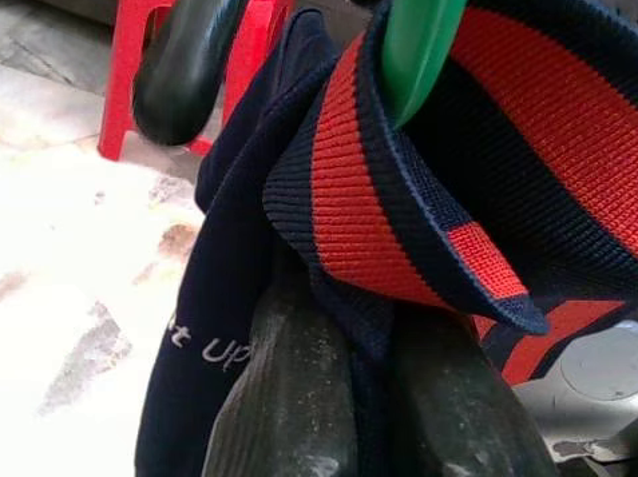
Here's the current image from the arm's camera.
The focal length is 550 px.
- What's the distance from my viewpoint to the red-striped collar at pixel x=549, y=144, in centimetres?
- 6 cm
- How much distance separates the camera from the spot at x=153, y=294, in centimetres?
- 100 cm
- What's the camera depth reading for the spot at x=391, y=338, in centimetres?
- 6 cm
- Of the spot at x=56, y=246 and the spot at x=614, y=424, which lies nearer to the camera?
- The spot at x=614, y=424
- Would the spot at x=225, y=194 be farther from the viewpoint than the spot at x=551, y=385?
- Nope
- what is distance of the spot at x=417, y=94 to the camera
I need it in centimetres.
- 6 cm
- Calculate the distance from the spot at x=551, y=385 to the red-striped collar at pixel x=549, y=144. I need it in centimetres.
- 25 cm
